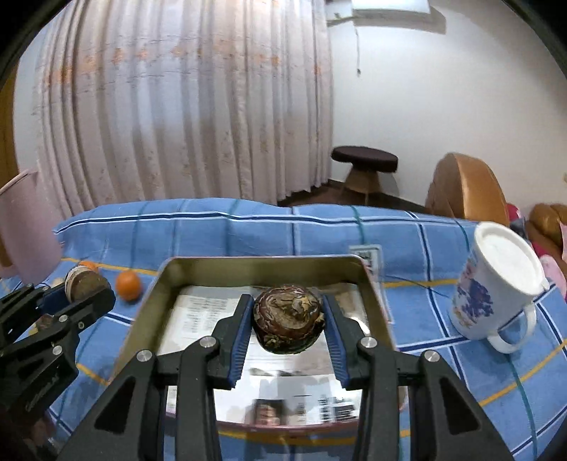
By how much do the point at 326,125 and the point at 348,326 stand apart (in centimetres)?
238.5

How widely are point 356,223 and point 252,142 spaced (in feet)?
4.487

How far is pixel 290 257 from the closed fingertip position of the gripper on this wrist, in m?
0.081

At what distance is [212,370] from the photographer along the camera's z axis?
6.5 centimetres

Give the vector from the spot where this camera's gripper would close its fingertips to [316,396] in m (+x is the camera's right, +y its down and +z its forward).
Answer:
(0.023, 0.080, 0.006)

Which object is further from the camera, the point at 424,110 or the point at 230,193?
the point at 424,110

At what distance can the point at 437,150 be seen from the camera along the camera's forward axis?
1.660m

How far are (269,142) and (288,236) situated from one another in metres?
1.501

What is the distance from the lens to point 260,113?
136.1 centimetres

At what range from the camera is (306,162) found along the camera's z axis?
1.972 meters

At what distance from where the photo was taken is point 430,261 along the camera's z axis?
0.217 meters

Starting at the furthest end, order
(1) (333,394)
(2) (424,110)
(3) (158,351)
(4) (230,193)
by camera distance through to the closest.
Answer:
(2) (424,110), (4) (230,193), (3) (158,351), (1) (333,394)

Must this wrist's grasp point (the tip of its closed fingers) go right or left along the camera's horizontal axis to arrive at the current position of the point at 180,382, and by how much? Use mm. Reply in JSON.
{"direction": "left", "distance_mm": 35}

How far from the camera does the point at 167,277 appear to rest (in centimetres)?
20.1

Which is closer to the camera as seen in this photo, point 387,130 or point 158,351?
point 158,351

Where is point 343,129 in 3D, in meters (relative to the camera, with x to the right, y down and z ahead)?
(0.645, -1.271, 2.126)

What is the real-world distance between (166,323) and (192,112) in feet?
3.955

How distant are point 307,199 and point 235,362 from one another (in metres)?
2.147

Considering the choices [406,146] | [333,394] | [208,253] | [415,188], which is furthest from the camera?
[415,188]

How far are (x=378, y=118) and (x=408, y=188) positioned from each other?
827 millimetres

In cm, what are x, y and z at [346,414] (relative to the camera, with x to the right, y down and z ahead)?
(4.4, 12.3, 11.7)

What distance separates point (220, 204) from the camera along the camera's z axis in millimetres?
278

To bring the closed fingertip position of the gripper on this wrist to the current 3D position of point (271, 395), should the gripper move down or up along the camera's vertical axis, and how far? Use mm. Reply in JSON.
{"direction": "down", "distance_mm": 81}

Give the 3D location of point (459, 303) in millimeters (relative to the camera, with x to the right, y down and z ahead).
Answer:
(179, 61, 165)

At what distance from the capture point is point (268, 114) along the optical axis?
141.2cm

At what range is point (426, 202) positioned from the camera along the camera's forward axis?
1.760 meters
